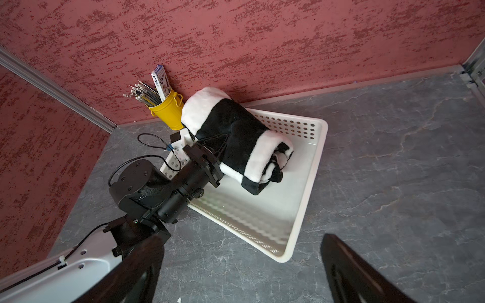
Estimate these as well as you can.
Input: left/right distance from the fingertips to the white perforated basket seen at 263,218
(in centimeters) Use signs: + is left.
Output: -5
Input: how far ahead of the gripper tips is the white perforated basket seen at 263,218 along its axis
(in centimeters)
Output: 21
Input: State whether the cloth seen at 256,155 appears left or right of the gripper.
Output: right
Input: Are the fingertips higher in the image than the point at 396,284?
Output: yes
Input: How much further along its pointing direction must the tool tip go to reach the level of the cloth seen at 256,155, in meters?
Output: 0.21
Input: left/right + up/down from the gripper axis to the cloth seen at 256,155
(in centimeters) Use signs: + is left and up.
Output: [-3, -6]
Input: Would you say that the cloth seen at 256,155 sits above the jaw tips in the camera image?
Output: yes
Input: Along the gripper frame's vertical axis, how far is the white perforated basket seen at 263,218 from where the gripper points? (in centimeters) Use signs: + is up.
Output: -20
